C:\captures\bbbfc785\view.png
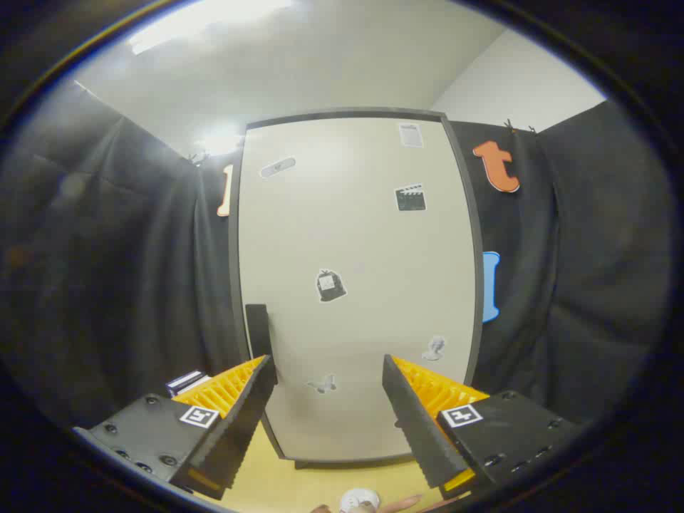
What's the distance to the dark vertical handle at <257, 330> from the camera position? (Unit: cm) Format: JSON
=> {"value_cm": 28}
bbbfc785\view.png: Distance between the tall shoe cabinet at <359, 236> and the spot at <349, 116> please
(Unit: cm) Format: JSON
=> {"value_cm": 23}
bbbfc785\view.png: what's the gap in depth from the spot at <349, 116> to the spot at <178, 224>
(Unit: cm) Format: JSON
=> {"value_cm": 54}
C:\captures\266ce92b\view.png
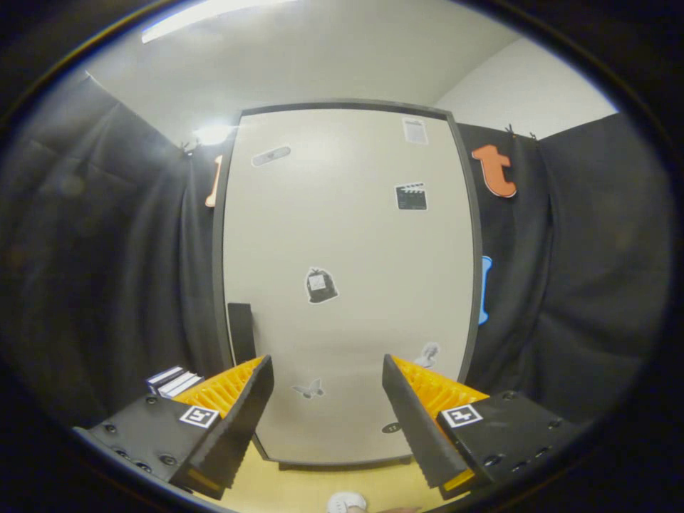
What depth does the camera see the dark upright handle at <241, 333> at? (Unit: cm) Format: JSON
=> {"value_cm": 25}
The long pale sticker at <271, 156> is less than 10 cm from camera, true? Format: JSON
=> {"value": false}
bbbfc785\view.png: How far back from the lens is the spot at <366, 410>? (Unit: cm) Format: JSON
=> {"value_cm": 29}
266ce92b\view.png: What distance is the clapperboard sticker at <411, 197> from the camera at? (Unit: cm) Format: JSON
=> {"value_cm": 29}
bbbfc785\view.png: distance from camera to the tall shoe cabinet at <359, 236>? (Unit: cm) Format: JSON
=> {"value_cm": 30}
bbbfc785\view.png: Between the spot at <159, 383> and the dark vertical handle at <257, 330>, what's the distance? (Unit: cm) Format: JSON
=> {"value_cm": 84}
